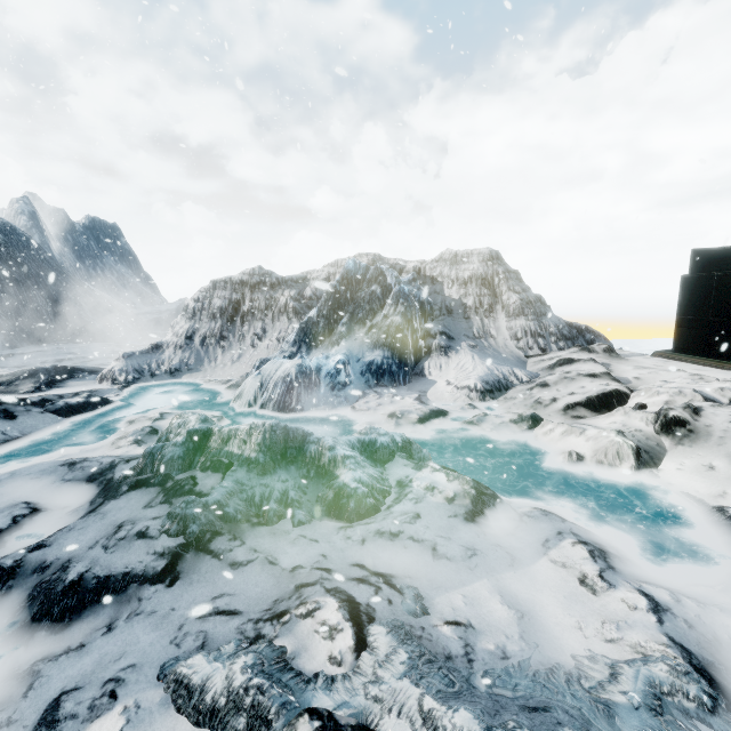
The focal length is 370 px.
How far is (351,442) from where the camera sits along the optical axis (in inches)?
273

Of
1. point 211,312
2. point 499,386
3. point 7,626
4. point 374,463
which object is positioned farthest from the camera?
point 211,312

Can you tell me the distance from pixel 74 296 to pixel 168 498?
123 feet

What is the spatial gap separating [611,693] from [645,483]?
15.8 ft

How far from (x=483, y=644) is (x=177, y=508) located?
13.0 ft

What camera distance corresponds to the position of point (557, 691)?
2977mm

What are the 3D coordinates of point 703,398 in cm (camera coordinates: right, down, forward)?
(720, 69, 780)

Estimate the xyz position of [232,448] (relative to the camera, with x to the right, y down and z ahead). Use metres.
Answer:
(-2.30, 1.43, 6.30)

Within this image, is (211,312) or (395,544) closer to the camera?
(395,544)

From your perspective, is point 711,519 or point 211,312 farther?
point 211,312

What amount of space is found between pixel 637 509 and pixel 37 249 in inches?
1785

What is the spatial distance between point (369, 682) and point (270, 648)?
947mm

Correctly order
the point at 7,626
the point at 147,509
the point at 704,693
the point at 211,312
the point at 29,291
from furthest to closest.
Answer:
1. the point at 29,291
2. the point at 211,312
3. the point at 147,509
4. the point at 7,626
5. the point at 704,693

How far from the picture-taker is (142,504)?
18.0 feet

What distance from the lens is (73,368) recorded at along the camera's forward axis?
56.0 feet

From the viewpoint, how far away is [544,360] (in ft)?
46.2

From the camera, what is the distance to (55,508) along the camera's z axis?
20.0 feet

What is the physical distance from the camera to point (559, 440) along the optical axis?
802cm

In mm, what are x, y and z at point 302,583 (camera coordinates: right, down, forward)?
(-703, 2414, 4055)

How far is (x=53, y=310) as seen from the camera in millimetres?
30625

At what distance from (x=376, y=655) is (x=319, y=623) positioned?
61 centimetres

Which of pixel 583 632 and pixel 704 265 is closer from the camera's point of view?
pixel 583 632

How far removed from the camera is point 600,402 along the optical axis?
9.05m
